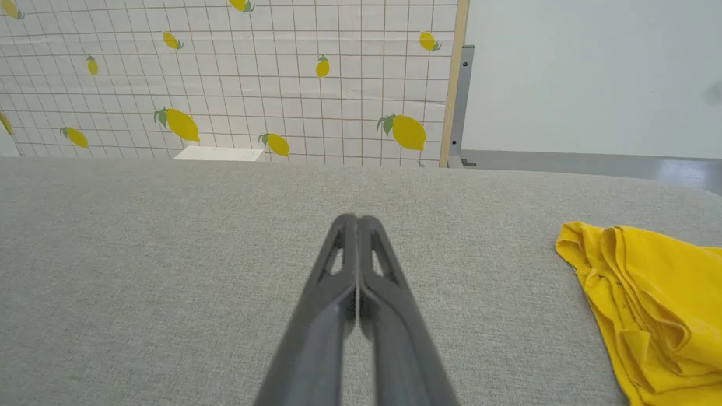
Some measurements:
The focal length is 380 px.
Need depth of pixel (108, 393) from the camera. I need it in cm. Leave out the unit.
Answer: 21.3
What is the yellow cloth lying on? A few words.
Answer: On the grey tabletop
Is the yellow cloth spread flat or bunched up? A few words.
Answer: Folded and bunched up
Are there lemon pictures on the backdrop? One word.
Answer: Yes
Between the spot at (716, 332) and pixel (704, 239), which is nearer the lens?
Answer: spot at (716, 332)
Between pixel (408, 333) and pixel (249, 302), which is nearer the lens?
Answer: pixel (408, 333)
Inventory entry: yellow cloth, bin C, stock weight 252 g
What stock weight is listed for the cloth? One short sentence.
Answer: The listed stock weight is 252 g.
